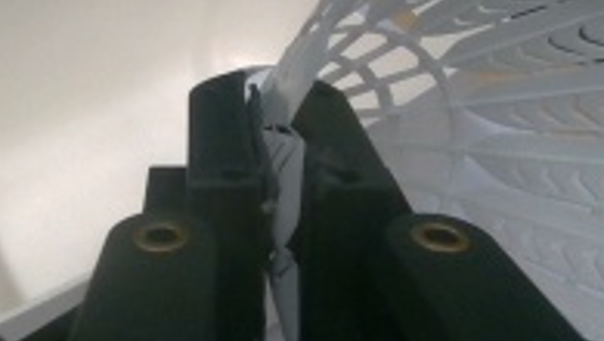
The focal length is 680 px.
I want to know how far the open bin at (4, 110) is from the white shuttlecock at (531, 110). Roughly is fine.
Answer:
Approx. 279mm.
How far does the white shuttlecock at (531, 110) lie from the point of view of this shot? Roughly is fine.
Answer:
Approx. 173mm.
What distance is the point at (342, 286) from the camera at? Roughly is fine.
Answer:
Approx. 83mm.
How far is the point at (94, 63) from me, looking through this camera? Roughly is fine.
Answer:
Approx. 369mm.
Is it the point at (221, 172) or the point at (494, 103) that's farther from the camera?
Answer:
The point at (494, 103).
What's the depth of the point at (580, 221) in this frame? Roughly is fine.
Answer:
Approx. 171mm.
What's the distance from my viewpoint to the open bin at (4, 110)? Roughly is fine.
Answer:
Approx. 347mm.
